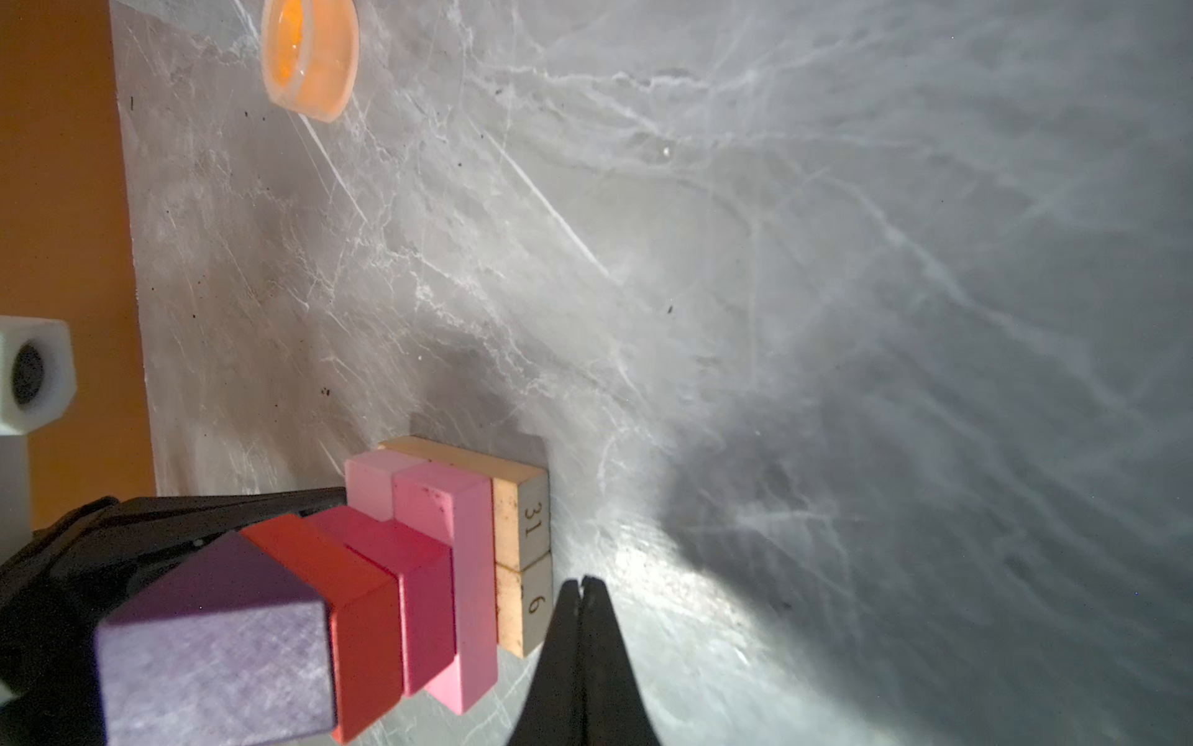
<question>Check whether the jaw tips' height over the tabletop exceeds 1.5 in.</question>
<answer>nope</answer>
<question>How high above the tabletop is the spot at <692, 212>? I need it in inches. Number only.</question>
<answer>0</answer>
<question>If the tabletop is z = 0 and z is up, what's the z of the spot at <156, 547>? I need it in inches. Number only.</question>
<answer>3</answer>
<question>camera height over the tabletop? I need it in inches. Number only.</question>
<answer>4</answer>
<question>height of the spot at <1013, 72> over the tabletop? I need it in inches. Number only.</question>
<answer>0</answer>
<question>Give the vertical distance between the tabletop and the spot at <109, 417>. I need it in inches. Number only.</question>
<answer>1</answer>
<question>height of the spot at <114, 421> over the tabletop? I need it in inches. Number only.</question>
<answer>1</answer>
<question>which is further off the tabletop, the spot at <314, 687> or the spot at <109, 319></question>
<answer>spot at <314, 687></answer>
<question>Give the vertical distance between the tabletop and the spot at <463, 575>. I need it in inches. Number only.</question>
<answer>1</answer>
